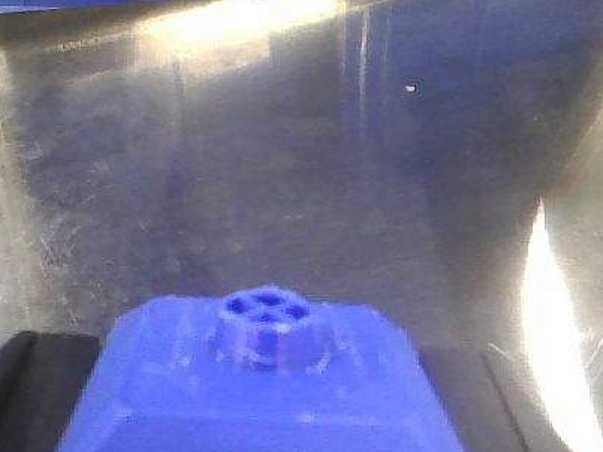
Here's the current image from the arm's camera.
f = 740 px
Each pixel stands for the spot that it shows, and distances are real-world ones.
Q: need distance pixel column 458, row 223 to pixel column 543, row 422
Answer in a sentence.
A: Taking depth into account, pixel column 458, row 223 and pixel column 543, row 422 are 31.3 cm apart.
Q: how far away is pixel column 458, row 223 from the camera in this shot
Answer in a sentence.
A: The distance between the lens and pixel column 458, row 223 is 40.2 cm.
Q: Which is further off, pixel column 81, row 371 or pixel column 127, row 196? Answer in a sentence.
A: Of pixel column 81, row 371 and pixel column 127, row 196, the one farther from the camera is pixel column 127, row 196.
